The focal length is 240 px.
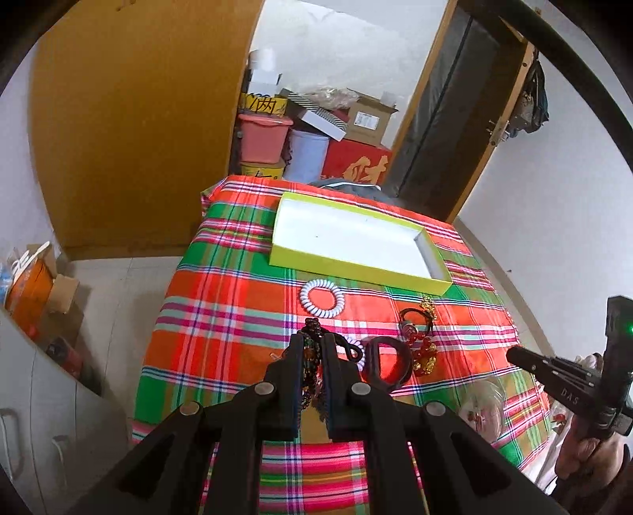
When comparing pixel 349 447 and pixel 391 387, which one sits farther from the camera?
pixel 391 387

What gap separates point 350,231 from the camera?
41.1 centimetres

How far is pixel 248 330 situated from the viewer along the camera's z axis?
239 mm

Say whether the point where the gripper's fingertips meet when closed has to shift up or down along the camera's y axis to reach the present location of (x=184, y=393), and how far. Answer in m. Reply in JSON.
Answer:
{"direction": "down", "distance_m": 0.068}

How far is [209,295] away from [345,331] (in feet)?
0.519

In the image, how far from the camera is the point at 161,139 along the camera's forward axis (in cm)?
53.5

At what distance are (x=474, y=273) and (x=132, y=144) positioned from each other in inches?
38.97

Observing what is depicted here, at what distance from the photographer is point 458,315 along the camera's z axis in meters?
0.340

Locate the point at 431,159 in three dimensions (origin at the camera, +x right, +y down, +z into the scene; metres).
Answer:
(1.008, -1.001, 1.734)

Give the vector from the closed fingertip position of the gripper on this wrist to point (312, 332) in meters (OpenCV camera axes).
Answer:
(-0.001, -0.003, 0.004)

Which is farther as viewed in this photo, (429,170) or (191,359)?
(429,170)

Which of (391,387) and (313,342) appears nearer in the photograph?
(313,342)

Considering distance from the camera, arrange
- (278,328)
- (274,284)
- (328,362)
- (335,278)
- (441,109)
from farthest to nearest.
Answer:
(441,109), (335,278), (274,284), (278,328), (328,362)

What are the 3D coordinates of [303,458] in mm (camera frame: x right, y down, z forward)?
(-9, 153, 164)

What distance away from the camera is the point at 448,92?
4.115ft

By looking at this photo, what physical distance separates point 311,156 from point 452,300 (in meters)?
0.917

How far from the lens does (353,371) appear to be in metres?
0.089

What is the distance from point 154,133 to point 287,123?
1.743 ft

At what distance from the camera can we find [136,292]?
74.0 centimetres

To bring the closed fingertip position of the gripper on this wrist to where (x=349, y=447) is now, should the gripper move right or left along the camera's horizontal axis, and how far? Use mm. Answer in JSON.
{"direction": "right", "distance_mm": 33}

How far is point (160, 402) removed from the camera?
161mm

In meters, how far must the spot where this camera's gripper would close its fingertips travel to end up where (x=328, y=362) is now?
0.035

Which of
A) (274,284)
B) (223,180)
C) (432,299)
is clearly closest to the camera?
(274,284)

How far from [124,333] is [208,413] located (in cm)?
83.9

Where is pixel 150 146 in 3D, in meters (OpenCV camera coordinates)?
(-0.499, -0.395, 0.536)

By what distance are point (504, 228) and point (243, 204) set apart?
78.12 inches

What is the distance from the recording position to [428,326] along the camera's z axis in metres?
0.306
